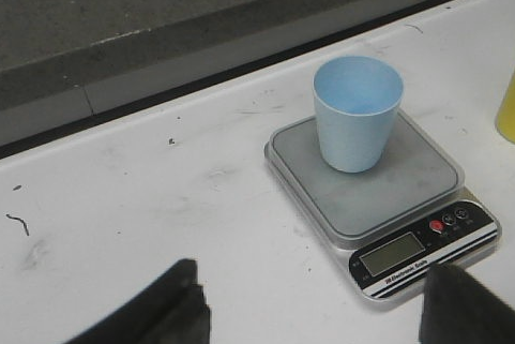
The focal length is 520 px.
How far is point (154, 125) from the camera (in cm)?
55.5
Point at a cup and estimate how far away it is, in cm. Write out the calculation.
Pixel: (356, 128)
Endpoints: (358, 56), (358, 172)
Span in the image = 172 - 56 = 116 px
Actual span ≈ 9.9 cm
Distance = focal length × actual span / span in the image = 520 × 9.9 / 116 = 44.4 cm
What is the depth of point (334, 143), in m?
0.439
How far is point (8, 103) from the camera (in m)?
0.483
